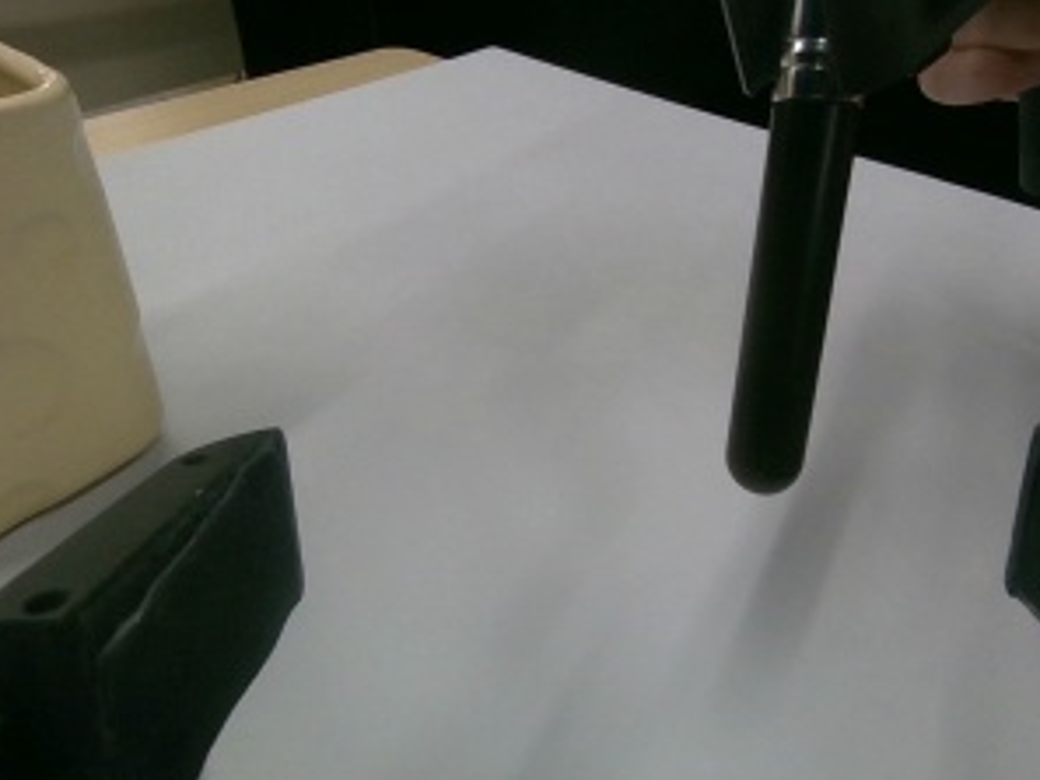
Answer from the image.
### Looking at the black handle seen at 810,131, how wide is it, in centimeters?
In reality, the black handle seen at 810,131 is 1.5 cm wide.

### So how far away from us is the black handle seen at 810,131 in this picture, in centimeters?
From where the picture was taken, the black handle seen at 810,131 is about 13.6 cm away.

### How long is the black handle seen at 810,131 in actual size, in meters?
The physical length of the black handle seen at 810,131 comes to roughly 0.076 m.

